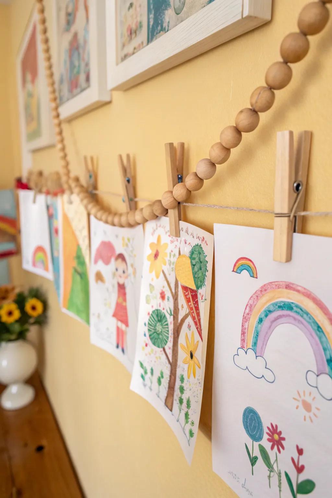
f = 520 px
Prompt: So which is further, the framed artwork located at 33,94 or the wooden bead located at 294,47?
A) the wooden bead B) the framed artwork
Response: B) the framed artwork

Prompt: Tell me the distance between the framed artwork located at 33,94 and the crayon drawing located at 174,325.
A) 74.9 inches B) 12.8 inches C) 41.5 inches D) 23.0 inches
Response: D) 23.0 inches

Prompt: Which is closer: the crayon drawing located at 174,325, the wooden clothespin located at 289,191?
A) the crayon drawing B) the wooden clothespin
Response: B) the wooden clothespin

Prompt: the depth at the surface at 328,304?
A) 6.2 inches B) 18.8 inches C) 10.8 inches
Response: C) 10.8 inches

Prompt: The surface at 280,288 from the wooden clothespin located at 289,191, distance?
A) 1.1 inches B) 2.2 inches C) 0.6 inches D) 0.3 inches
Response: B) 2.2 inches

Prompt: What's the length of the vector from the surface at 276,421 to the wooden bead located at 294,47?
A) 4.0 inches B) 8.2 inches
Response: B) 8.2 inches

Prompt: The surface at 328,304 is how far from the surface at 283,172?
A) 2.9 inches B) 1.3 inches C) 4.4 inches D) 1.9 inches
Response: A) 2.9 inches

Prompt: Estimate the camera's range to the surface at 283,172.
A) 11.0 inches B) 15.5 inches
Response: A) 11.0 inches

